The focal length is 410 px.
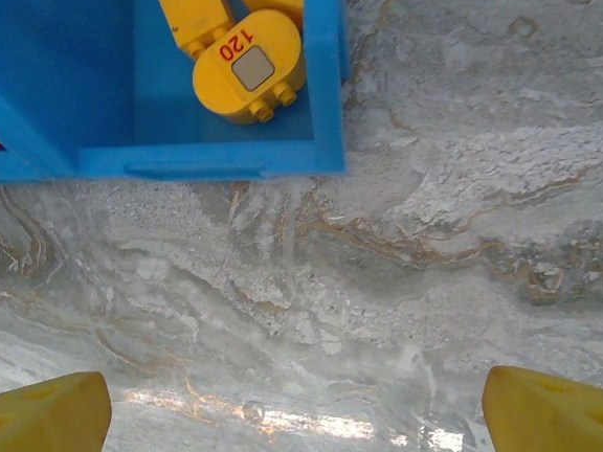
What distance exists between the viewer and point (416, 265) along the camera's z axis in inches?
9.36

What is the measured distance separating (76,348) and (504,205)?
0.954 ft

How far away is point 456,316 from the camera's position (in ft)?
0.769

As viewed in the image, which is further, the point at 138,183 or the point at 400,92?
the point at 138,183

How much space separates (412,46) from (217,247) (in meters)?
0.166

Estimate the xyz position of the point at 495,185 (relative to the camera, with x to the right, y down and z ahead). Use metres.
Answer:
(0.108, -0.022, 0.229)

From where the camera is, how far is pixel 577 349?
224 mm

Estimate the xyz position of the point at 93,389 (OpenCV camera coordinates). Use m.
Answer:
(-0.045, 0.035, 0.086)

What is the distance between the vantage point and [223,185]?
0.842 ft

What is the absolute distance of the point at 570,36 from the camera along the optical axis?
221mm

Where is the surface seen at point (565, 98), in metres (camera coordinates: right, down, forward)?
(0.142, -0.068, 0.222)

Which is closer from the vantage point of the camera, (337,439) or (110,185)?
(337,439)

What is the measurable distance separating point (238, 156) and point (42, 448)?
0.485 feet

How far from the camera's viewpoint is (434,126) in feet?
0.768

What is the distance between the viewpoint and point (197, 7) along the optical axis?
0.719 feet

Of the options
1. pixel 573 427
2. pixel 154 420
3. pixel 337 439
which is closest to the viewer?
pixel 573 427

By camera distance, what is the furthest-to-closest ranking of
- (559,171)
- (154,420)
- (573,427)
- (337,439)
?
(154,420)
(337,439)
(559,171)
(573,427)

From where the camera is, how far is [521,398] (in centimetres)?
7.9

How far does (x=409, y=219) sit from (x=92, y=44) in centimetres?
20.1

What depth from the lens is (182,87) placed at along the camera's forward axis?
0.839ft

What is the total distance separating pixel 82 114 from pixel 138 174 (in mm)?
44

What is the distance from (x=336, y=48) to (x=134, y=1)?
190 millimetres

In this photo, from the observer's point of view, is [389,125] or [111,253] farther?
[111,253]
